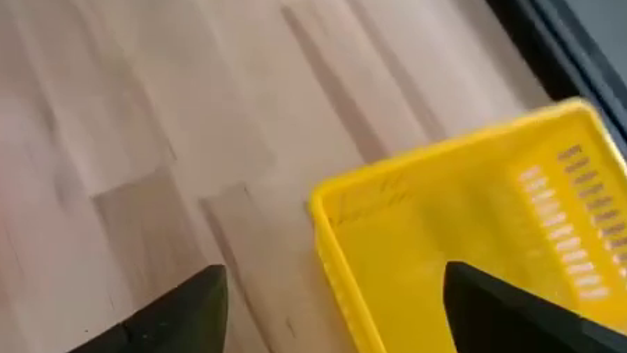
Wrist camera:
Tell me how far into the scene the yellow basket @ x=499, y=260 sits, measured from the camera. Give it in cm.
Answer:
25.0 cm.
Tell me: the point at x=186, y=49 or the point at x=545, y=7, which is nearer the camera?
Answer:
The point at x=186, y=49.
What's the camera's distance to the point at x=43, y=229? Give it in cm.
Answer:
19.5 cm.
